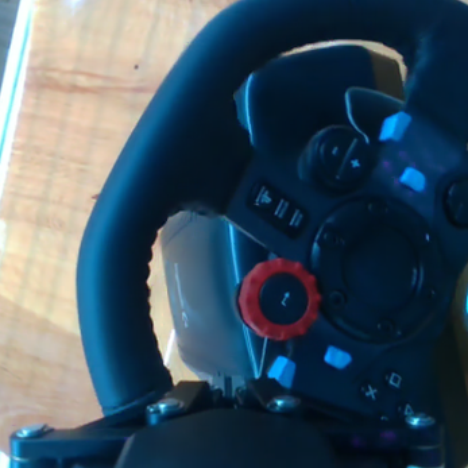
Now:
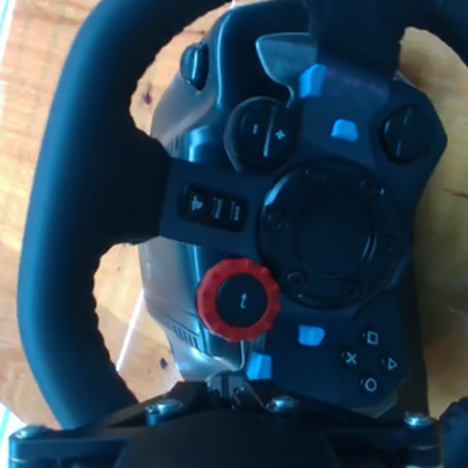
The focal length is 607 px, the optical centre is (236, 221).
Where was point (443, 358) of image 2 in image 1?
out of view
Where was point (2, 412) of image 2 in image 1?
out of view
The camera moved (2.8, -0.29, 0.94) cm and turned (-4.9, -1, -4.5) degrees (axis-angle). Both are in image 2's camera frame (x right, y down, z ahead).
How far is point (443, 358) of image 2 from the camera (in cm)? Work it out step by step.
In image 1: out of view, so can't triangulate
Depth by eye ≈ 41.1 cm
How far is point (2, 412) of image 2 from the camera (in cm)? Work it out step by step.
In image 1: out of view, so can't triangulate
Depth by eye ≈ 63.6 cm
